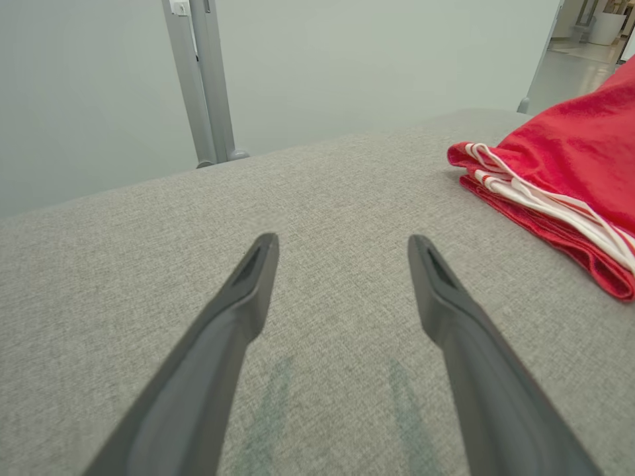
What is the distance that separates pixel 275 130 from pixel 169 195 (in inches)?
16.74

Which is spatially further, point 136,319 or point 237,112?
point 237,112

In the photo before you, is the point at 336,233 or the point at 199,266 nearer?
the point at 199,266

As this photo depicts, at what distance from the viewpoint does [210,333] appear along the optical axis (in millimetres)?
70

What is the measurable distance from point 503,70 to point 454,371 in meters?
1.090

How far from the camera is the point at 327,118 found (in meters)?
0.687

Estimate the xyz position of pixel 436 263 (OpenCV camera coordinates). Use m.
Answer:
(0.034, 0.007, 0.090)

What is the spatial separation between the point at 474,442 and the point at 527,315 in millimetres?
128

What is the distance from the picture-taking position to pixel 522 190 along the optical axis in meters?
0.223

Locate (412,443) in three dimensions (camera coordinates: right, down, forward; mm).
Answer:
(35, 75, 117)

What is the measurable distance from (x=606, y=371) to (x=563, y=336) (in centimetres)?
2.1

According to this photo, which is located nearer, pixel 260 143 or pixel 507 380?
pixel 507 380

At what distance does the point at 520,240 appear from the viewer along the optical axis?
0.681ft

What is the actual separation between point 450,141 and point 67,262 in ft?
1.176

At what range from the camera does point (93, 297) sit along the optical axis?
0.167 m

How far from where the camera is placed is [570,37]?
10.939 ft

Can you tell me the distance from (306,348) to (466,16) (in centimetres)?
88.8

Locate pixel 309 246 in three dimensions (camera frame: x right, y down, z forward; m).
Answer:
(-0.004, 0.005, 0.198)

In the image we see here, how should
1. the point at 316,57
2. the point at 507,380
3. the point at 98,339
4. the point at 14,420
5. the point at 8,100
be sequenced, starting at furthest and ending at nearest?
the point at 316,57, the point at 8,100, the point at 98,339, the point at 14,420, the point at 507,380

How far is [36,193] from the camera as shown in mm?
482

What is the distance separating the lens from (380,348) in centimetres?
14.5

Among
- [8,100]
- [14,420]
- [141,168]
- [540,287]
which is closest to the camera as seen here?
[14,420]

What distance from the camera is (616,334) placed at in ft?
0.505
